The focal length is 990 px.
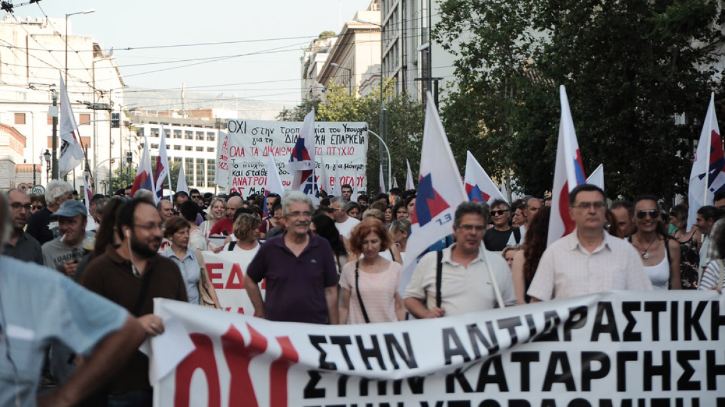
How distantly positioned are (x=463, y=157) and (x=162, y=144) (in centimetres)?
1801

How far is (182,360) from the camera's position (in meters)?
4.75

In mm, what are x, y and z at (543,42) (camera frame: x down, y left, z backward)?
(-4150, -4662, -25625)

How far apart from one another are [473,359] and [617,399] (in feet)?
2.64

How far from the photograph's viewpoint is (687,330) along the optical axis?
17.4 feet

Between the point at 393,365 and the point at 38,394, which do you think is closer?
the point at 38,394

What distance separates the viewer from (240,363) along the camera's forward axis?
494cm

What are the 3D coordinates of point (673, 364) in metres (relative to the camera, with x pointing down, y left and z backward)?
(0.85, -1.65, -5.27)

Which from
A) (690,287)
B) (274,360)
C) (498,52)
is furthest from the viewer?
(498,52)

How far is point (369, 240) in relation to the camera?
6.68 meters

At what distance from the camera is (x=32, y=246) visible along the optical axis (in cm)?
697

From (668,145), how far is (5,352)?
20.1 m

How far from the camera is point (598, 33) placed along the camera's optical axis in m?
21.1

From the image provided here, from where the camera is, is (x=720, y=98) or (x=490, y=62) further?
(x=490, y=62)

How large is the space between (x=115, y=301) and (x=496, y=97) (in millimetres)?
30281

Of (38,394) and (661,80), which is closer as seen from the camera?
(38,394)

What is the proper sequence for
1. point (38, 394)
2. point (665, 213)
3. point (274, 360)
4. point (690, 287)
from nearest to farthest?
point (38, 394)
point (274, 360)
point (690, 287)
point (665, 213)

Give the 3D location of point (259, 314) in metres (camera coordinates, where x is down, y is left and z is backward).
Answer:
(0.72, 0.67, -6.46)

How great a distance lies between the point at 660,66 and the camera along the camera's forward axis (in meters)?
20.9

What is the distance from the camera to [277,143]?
23609mm

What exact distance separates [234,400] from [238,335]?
1.05 ft

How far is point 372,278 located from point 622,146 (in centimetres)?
1620

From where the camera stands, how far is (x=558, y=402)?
204 inches
